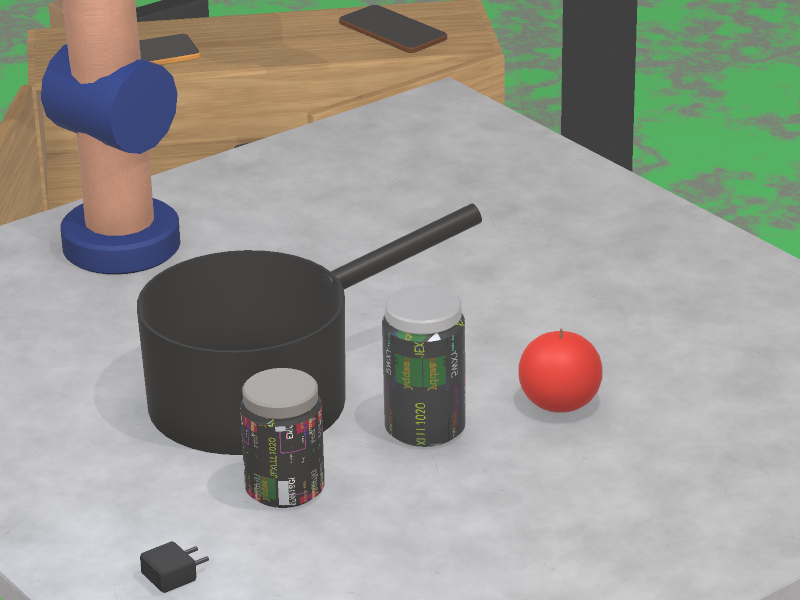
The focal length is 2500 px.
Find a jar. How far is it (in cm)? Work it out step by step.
Pixel: (424, 365)
Edges: (422, 285), (425, 446)
Size in the image = √((425 − 422)² + (446 − 285)²) = 161 px
Real size ≈ 15.3 cm
Depth = focal length × real size ÷ size in the image = 2500 × 15.3 ÷ 161 = 237.6 cm
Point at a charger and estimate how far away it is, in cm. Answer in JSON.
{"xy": [170, 566], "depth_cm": 217.2}
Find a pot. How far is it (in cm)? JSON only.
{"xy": [252, 319], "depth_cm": 251.6}
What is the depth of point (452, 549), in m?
2.227
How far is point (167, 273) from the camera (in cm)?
245.1
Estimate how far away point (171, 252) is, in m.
2.706
